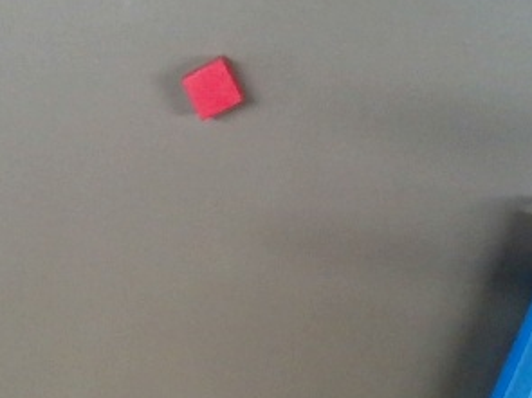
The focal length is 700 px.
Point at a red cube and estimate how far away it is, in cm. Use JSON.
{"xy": [213, 89], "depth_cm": 52.7}
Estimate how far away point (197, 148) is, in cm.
56.8
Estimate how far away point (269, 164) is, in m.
0.566
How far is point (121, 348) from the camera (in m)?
0.633
